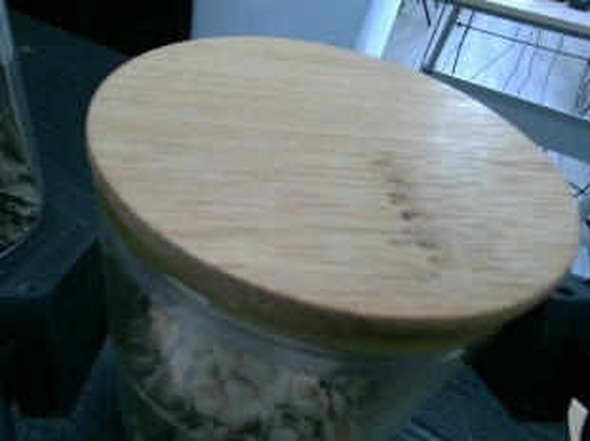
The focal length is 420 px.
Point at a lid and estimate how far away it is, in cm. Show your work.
Position in the image: (337, 198)
Edge pixels: (89, 127), (569, 262)
Apparent span = sqrt((569 - 89)^2 + (262 - 127)^2) = 499 px
Actual span: about 5.2 cm
Depth = focal length * actual span / apparent span = 420 * 5.2 / 499 = 4.4 cm
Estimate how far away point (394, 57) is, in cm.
270.3
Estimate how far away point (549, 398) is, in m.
0.064
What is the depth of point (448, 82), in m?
1.546
